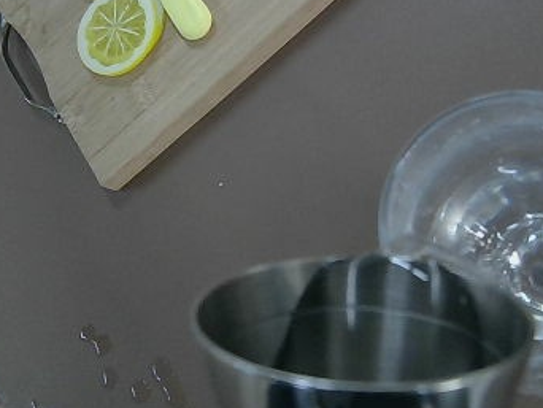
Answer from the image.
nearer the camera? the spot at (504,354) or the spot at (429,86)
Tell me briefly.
Should be the spot at (504,354).
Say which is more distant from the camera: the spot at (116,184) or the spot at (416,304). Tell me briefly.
It would be the spot at (116,184).
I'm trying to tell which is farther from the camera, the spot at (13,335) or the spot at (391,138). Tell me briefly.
The spot at (13,335) is deeper.
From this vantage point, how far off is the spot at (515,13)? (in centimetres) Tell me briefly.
Maybe 37 cm.
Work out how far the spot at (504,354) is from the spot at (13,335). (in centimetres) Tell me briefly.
Around 35 cm.
